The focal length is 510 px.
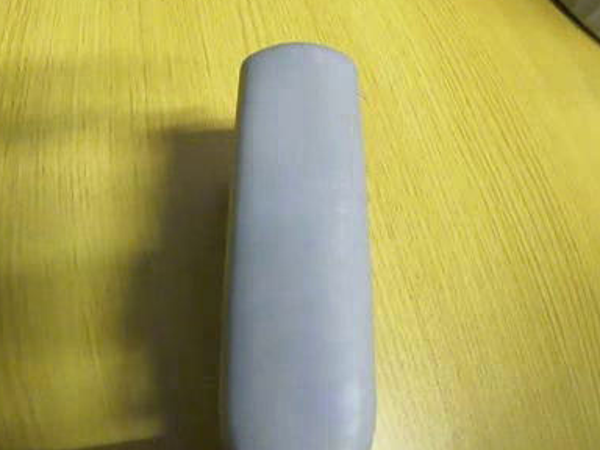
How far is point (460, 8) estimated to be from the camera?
0.943ft

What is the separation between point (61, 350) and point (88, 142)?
0.299 feet

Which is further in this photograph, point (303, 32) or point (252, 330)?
point (303, 32)

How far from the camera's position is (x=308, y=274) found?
118 mm

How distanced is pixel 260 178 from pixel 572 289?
0.176 m

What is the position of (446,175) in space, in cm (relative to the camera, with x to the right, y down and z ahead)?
(6.7, -2.6, 22.1)

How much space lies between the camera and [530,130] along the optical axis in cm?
25.3

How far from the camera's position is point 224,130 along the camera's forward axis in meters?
0.203

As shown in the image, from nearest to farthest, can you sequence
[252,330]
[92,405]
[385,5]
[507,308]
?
[252,330]
[92,405]
[507,308]
[385,5]

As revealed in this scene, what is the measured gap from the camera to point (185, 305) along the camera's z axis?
17.2cm

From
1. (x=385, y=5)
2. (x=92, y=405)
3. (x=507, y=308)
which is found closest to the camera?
(x=92, y=405)

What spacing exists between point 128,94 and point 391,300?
0.144 m

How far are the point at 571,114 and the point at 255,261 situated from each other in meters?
0.251

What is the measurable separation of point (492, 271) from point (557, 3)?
297 mm

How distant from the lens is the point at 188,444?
0.499ft

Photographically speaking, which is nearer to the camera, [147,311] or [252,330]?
[252,330]

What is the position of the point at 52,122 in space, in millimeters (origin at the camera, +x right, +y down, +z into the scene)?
(-100, -48, 182)

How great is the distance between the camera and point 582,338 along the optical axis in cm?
20.8

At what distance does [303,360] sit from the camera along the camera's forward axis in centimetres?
11.0

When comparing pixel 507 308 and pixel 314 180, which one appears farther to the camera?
pixel 507 308

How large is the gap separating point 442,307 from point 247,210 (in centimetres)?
10.6

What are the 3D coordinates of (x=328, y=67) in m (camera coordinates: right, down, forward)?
(0.009, -0.054, 0.146)

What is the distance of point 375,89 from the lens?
9.11 inches
